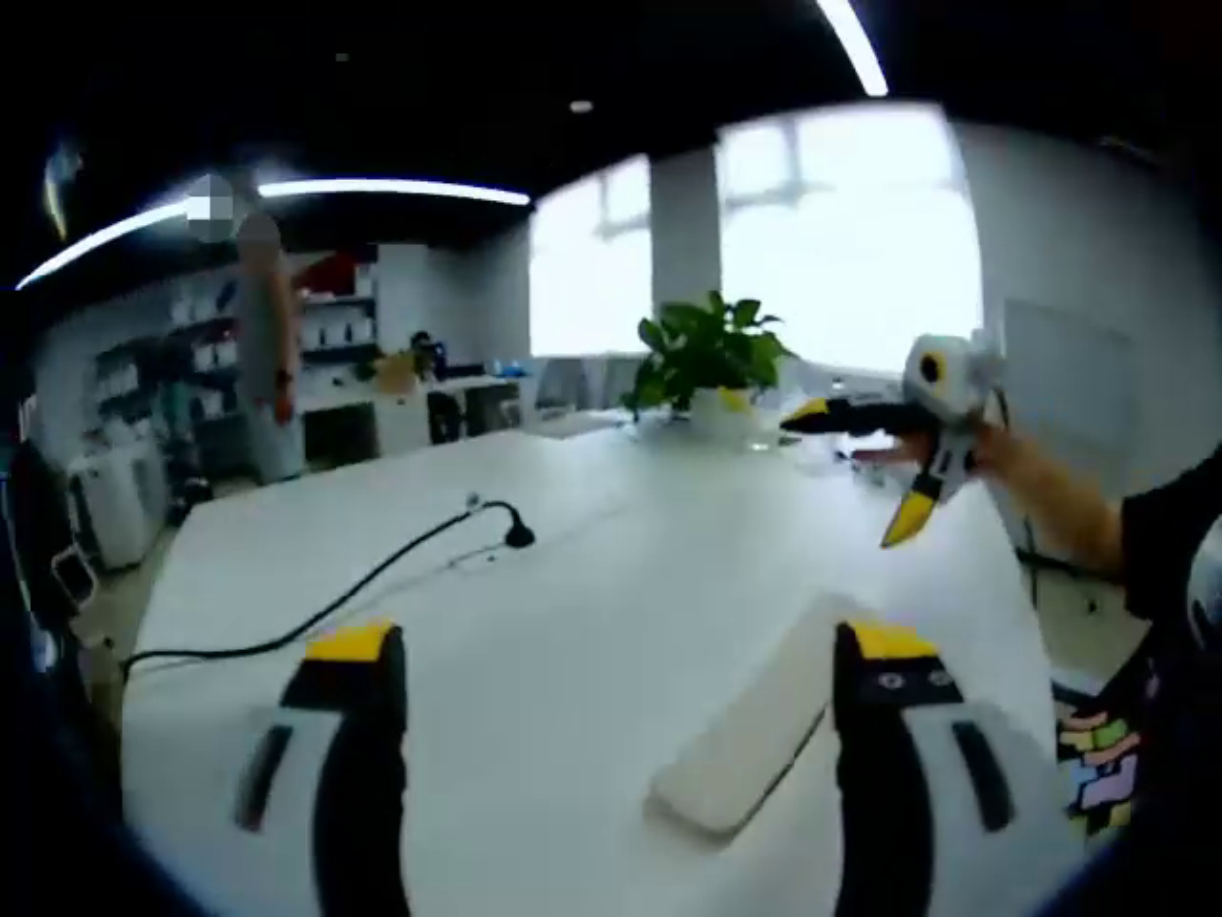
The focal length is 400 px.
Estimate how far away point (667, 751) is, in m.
0.196
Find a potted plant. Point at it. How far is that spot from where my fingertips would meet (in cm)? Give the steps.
Where the fingertips would meet: pixel (613, 606), depth ≈ 12.4 cm
Potted plant: pixel (715, 352), depth ≈ 93.6 cm
Forward = object depth - fingertip depth = 93.6 - 12.4 = 81.2 cm
Right of the fingertips ≈ 23.0 cm
Down from the fingertips ≈ -29.4 cm
Distance = sqrt(forward^2 + right^2 + down^2) = sqrt(81.2^2 + 23.0^2 + (-29.4)^2) = 89.4 cm
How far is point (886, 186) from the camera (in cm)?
160.6
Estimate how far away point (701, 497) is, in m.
0.621
